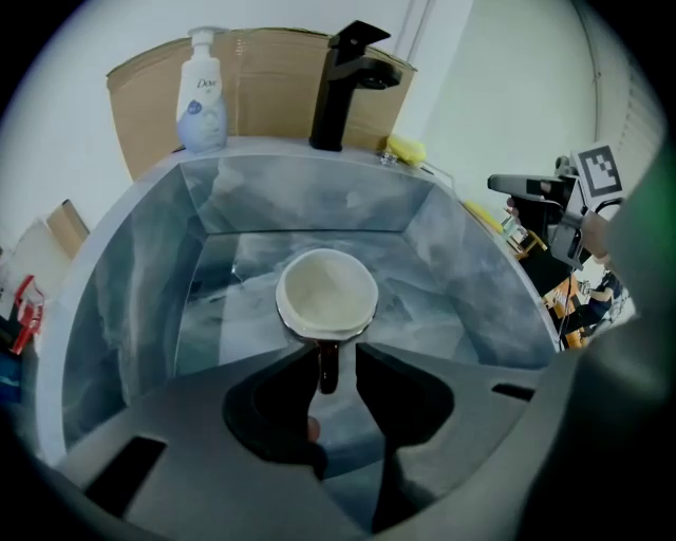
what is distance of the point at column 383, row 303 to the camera 22.2 centimetres.
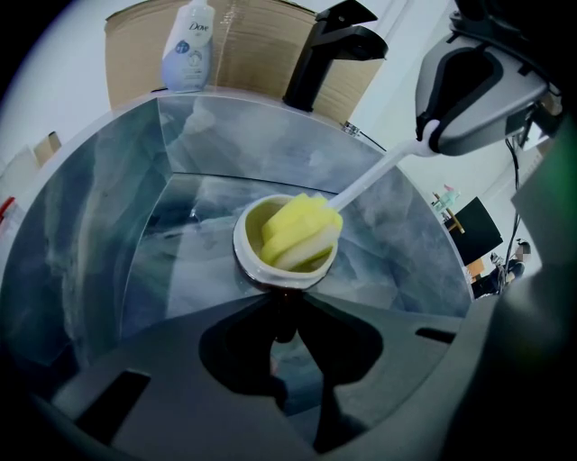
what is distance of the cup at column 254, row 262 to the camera 9.2 centimetres.
